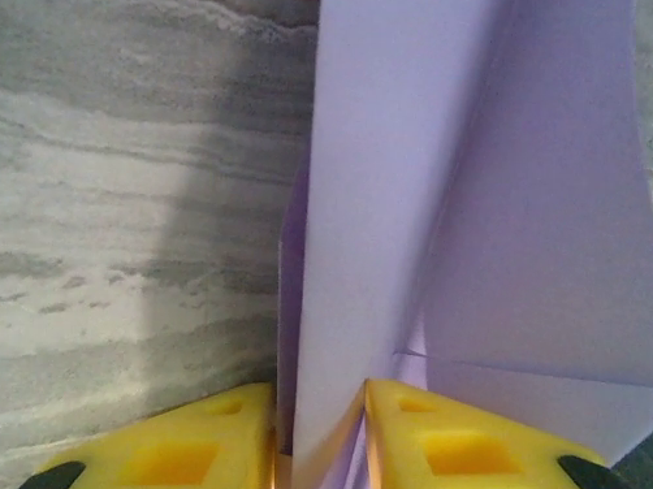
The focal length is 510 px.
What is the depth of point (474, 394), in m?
0.086
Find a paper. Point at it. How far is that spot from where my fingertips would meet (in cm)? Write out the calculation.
Where the fingertips would meet: pixel (316, 407), depth ≈ 9.3 cm
Paper: pixel (504, 233), depth ≈ 8.6 cm
Ahead = object depth - fingertip depth = 8.6 - 9.3 = -0.7 cm
Right of the fingertips ≈ 3.2 cm
Down from the fingertips ≈ -3.2 cm
Distance = √(ahead² + right² + down²) = √((-0.7)² + 3.2² + (-3.2)²) = 4.6 cm
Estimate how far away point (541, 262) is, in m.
0.083
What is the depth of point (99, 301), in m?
0.070
